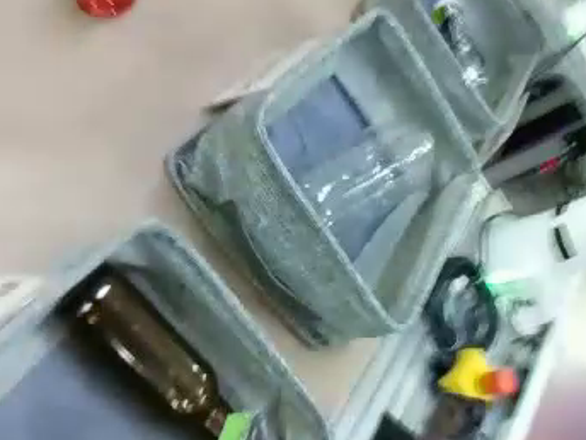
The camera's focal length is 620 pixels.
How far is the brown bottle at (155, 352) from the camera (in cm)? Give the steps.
Actual size ~ 3.8 cm
Edge pixels: (136, 372), (176, 332)
Size in the image = sqrt((176 - 136)**2 + (372 - 332)**2) = 57 px
Distance = focal length * actual size / size in the image = 620 * 3.8 / 57 = 41.3 cm
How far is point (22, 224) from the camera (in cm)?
40.3
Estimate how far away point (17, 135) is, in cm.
41.5
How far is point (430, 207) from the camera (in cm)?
66.2
